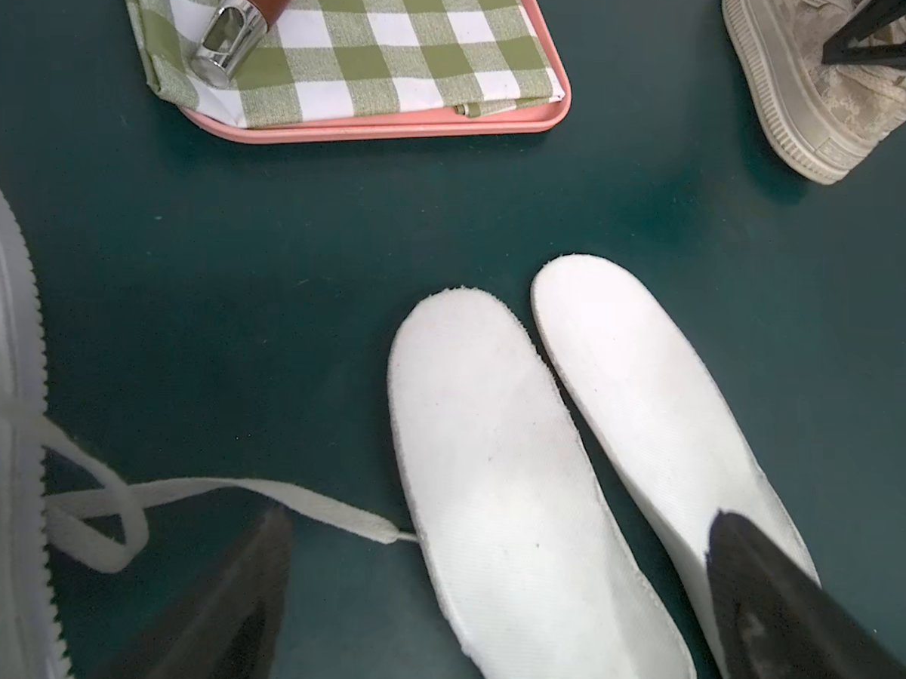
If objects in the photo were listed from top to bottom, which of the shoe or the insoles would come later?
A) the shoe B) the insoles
B

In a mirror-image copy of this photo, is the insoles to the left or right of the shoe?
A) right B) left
A

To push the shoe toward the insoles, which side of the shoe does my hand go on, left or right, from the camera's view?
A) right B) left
A

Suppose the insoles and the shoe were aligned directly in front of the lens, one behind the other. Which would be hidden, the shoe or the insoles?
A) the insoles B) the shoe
B

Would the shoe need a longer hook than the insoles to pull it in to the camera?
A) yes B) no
A

